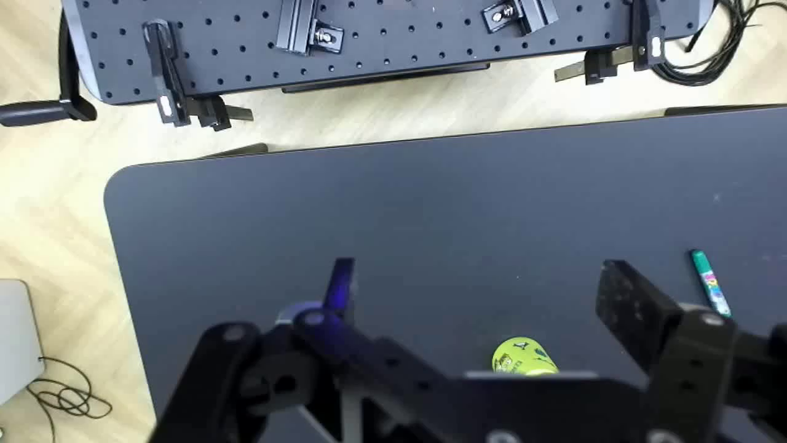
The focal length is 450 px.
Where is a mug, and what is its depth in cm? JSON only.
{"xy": [522, 357], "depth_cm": 64.3}
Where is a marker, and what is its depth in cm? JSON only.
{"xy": [710, 282], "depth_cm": 66.6}
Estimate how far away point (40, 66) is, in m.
1.310
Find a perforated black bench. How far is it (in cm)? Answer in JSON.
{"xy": [394, 43], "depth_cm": 51.5}
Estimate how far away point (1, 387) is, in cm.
134.6
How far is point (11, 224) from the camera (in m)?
1.427
